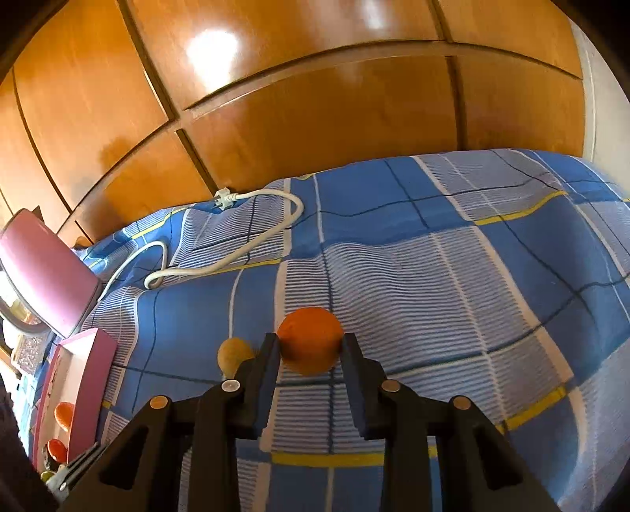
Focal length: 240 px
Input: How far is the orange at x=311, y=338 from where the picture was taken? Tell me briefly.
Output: Maybe 11.2 centimetres.
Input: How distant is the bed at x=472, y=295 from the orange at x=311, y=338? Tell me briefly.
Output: Looks like 11.1 centimetres.
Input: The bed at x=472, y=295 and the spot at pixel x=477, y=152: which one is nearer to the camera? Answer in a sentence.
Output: Pretty sure it's the bed at x=472, y=295.
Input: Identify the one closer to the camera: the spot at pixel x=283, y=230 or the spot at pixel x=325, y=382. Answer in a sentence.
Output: I'd say the spot at pixel x=325, y=382.
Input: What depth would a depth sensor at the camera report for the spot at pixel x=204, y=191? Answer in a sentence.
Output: I'd estimate 34.6 centimetres.
